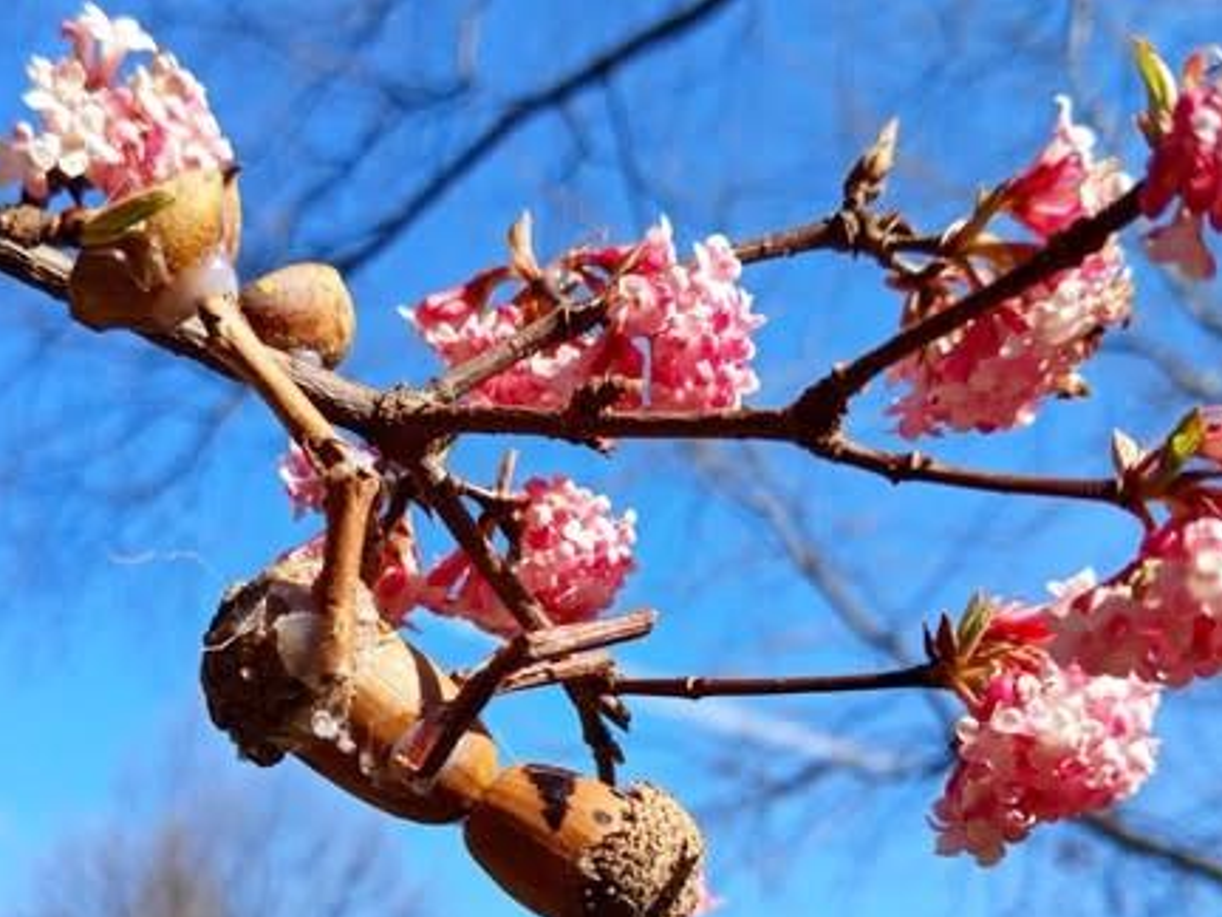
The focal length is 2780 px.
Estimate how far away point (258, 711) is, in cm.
25.0
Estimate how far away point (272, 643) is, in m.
0.246
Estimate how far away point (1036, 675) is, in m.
0.299
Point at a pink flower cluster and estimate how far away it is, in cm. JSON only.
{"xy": [547, 556], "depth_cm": 32.7}
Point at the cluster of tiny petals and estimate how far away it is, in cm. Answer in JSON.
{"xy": [637, 341], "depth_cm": 31.8}
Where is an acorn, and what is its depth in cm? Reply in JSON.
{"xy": [295, 706], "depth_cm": 24.7}
